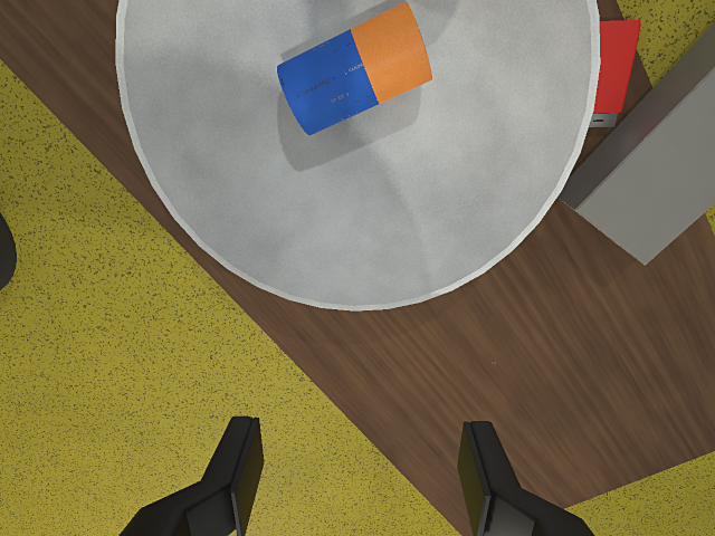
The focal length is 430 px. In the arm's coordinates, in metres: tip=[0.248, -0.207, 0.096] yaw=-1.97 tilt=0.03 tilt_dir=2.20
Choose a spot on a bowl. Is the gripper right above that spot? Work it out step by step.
Bowl: pixel (372, 172)
Spot straight below the gripper: (366, 281)
Error right in the picture ≈ 0.003 m
Error up in the picture ≈ 0.068 m
Picture right, in the arm's axes = (cos(yaw), sin(yaw)) = (cos(-1.97), sin(-1.97)) = (-0.389, -0.921)
Picture up, in the arm's axes = (-sin(yaw), cos(yaw)) = (0.921, -0.389)
Move = error right × picture right + error up × picture up = 0.003 × (-0.389, -0.921) + 0.068 × (0.921, -0.389) = (0.061, -0.029) m
New position = tip + move = (0.248, -0.207) + (0.061, -0.029) = (0.309, -0.236) m
Distance to move = √(0.061² + (-0.029)²) = 0.068 m
Lined up (within 0.02 m)? 0.068 ≥ 0.02, so no
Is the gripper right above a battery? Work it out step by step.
Battery: pixel (355, 69)
Spot straight below the gripper: (366, 281)
Error right in the picture ≈ -0.005 m
Error up in the picture ≈ 0.118 m
Picture right, in the arm's axes = (cos(yaw), sin(yaw)) = (cos(-1.97), sin(-1.97)) = (-0.389, -0.921)
Picture up, in the arm's axes = (-sin(yaw), cos(yaw)) = (0.921, -0.389)
Move = error right × picture right + error up × picture up = -0.005 × (-0.389, -0.921) + 0.118 × (0.921, -0.389) = (0.111, -0.041) m
New position = tip + move = (0.248, -0.207) + (0.111, -0.041) = (0.359, -0.248) m
Distance to move = √(0.111² + (-0.041)²) = 0.118 m
Lined up (within 0.02 m)? 0.118 ≥ 0.02, so no
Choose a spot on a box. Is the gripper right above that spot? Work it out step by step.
Box: pixel (655, 161)
Spot straight below the gripper: (366, 281)
Error right in the picture ≈ 0.132 m
Error up in the picture ≈ 0.081 m
Picture right, in the arm's axes = (cos(yaw), sin(yaw)) = (cos(-1.97), sin(-1.97)) = (-0.389, -0.921)
Picture up, in the arm's axes = (-sin(yaw), cos(yaw)) = (0.921, -0.389)
Move = error right × picture right + error up × picture up = 0.132 × (-0.389, -0.921) + 0.081 × (0.921, -0.389) = (0.023, -0.153) m
New position = tip + move = (0.248, -0.207) + (0.023, -0.153) = (0.271, -0.360) m
Distance to move = √(0.023² + (-0.153)²) = 0.155 m
Lined up (within 0.02 m)? 0.155 ≥ 0.02, so no
